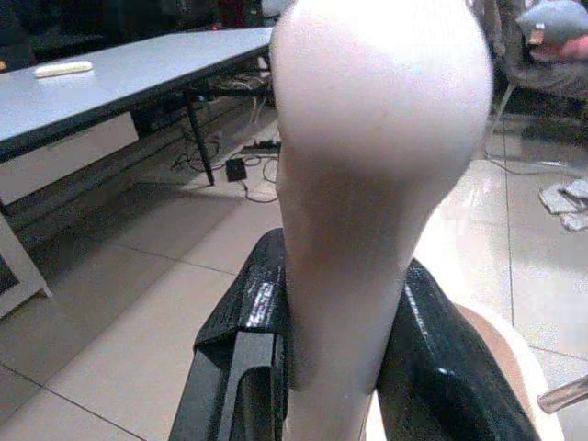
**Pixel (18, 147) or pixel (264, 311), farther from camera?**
pixel (18, 147)

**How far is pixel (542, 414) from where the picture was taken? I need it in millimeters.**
324

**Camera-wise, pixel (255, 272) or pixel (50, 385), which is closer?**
pixel (255, 272)

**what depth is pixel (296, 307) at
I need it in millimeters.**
65

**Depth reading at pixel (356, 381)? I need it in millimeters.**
73

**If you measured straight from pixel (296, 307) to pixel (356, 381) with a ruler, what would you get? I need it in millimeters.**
21

